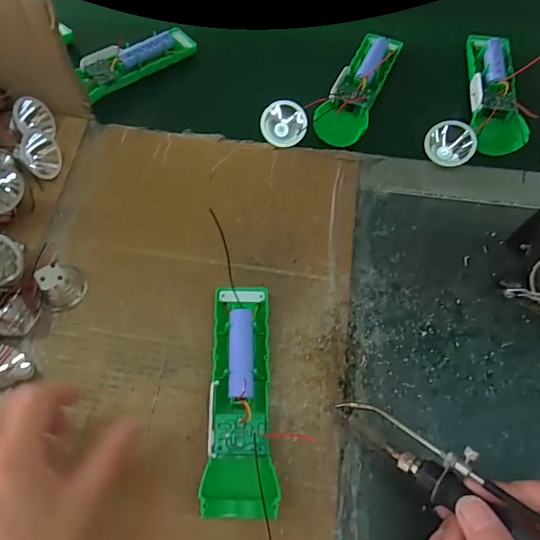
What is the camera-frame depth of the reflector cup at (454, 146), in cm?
39.6
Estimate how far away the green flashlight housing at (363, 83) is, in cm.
43.2
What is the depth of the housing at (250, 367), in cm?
31.0
